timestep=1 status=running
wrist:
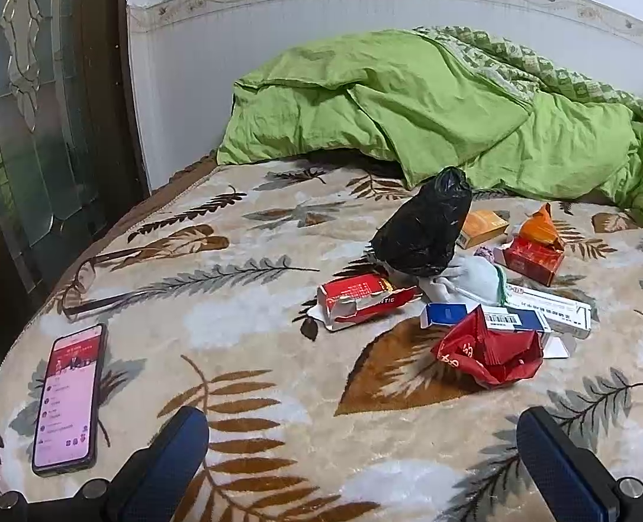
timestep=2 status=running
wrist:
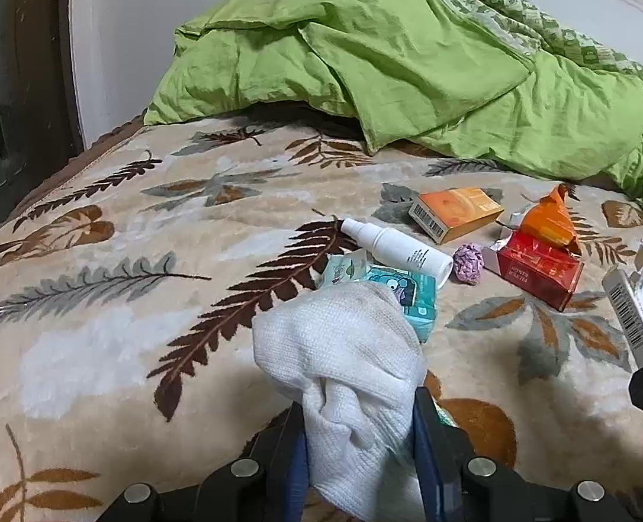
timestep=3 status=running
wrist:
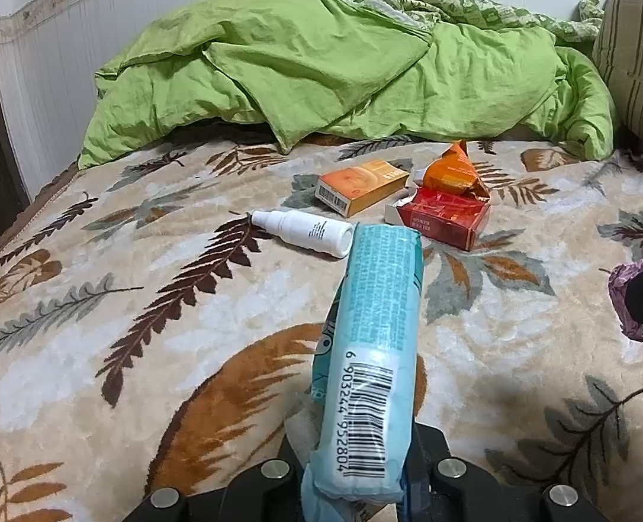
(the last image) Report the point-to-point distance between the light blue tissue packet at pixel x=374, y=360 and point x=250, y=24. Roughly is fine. 61 cm.
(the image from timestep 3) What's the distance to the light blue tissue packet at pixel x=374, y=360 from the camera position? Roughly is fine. 8 cm.
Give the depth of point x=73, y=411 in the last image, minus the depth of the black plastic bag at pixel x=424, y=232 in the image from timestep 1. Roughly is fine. -15 cm.
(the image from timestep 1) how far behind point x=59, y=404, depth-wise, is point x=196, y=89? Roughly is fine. 79 cm.
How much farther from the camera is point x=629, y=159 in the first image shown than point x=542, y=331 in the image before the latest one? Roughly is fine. 39 cm.
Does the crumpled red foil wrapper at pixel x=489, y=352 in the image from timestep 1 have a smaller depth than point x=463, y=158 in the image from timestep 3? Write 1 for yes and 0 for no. 1
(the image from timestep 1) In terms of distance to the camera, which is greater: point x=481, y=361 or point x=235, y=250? Point x=235, y=250.
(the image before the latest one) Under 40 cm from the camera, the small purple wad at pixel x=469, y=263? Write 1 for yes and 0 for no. 1
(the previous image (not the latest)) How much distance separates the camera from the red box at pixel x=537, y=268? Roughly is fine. 26 cm.
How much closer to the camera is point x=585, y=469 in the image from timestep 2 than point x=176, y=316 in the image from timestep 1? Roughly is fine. 22 cm.
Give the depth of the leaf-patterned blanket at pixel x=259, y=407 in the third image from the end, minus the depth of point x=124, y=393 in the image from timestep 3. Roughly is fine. 6 cm.
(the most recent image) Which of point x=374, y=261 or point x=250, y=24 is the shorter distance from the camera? Point x=374, y=261.
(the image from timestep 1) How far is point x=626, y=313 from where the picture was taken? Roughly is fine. 32 cm.
